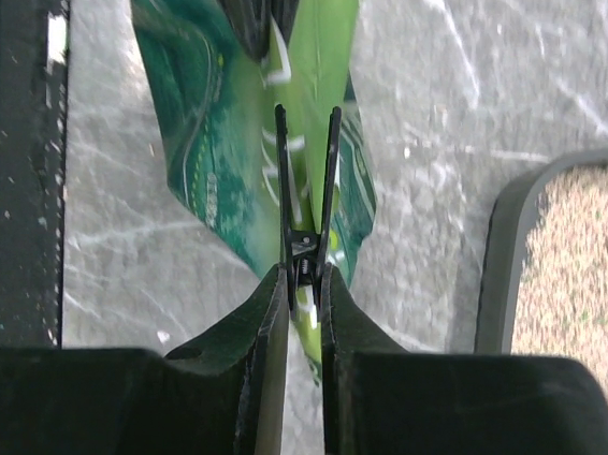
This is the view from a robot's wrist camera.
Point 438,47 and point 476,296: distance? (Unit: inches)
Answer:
Around 8.6 in.
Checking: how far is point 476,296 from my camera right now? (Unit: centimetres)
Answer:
Roughly 37.6 cm.
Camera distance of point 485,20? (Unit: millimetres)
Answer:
Close to 336 mm.
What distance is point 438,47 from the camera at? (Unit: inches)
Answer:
I'd estimate 13.1 in.
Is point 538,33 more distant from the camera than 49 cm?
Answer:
Nope
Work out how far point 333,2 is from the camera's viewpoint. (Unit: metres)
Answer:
Maybe 0.178 m.
